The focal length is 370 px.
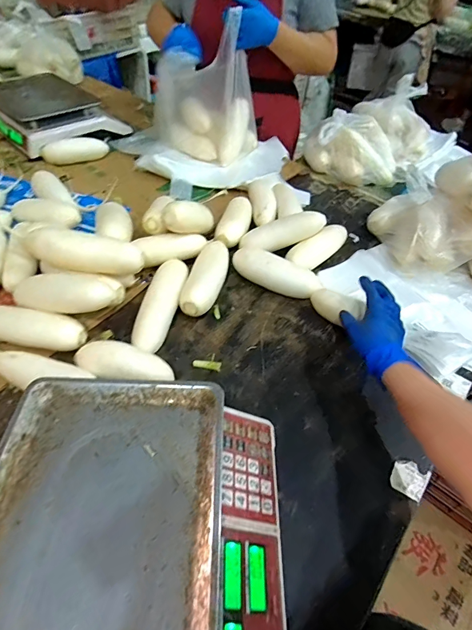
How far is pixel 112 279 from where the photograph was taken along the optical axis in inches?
25.02

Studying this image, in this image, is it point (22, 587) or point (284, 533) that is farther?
point (284, 533)

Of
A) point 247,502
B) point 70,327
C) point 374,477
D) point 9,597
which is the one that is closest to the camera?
point 9,597

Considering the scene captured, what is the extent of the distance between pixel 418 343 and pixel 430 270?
9.60 inches

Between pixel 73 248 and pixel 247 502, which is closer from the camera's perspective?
pixel 247 502

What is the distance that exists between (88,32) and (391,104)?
1.44m

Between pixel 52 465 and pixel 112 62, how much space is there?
6.723ft

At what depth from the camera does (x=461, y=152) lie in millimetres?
1174

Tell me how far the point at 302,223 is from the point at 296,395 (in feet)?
1.21

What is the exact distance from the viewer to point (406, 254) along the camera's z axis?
2.530 feet

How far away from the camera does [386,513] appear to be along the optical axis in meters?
0.48

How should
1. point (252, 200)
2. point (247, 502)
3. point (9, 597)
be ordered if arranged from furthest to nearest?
1. point (252, 200)
2. point (247, 502)
3. point (9, 597)

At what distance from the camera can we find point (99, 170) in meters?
1.00

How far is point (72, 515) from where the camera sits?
1.246 ft

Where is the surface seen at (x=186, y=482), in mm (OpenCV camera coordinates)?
(-54, 183, 405)

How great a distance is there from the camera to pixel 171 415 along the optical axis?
0.46 m

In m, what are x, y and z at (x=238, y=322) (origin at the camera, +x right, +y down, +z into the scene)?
(0.004, 0.014, 0.682)

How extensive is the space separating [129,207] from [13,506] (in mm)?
672

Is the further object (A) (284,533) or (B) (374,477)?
(B) (374,477)

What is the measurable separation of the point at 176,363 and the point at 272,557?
31.0cm

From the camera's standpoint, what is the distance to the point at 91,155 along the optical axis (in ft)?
3.31

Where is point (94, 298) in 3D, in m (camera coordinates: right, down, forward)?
(-0.223, -0.027, 0.583)

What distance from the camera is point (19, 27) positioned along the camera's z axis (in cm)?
145.7
